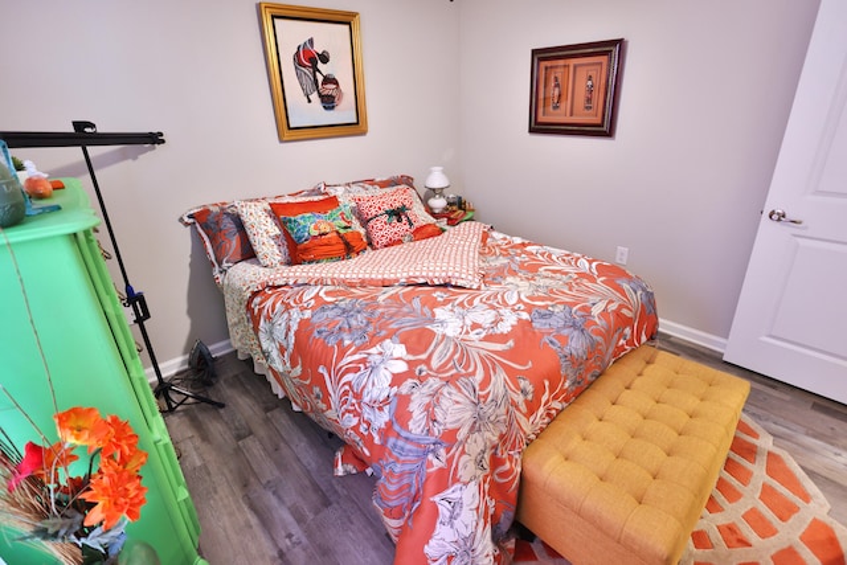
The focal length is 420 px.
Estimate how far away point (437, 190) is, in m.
3.207
